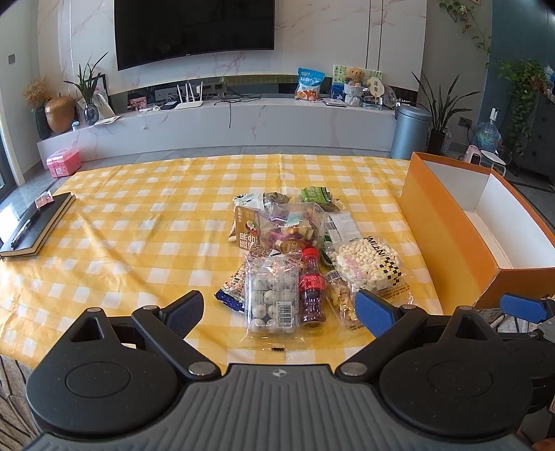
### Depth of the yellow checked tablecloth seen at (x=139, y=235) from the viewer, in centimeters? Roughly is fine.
38 cm

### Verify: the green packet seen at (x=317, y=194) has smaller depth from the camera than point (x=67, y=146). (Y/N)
Y

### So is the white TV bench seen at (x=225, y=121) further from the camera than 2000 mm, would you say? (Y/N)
N

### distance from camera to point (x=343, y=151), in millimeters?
1663 mm

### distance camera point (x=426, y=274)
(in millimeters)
327 mm

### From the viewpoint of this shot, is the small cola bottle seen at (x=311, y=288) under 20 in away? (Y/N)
Y

